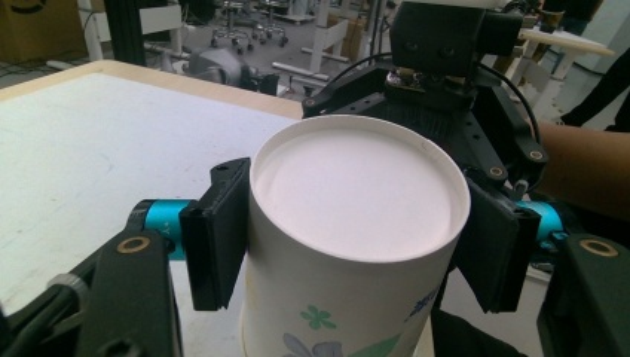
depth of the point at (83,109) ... 40.8 centimeters.
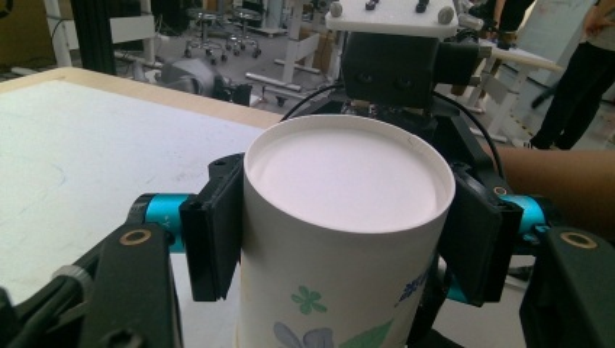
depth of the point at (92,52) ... 113.9 centimeters.
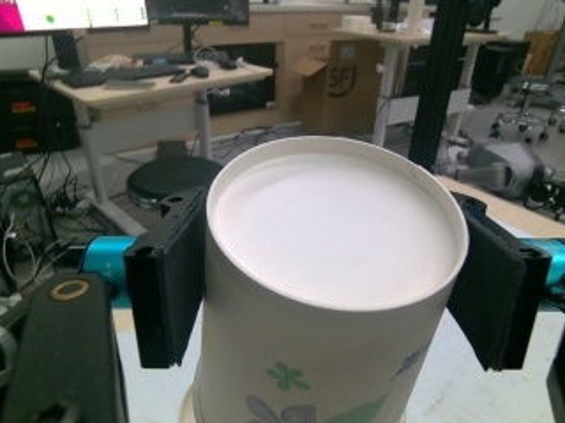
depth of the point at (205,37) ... 243.1 centimeters.
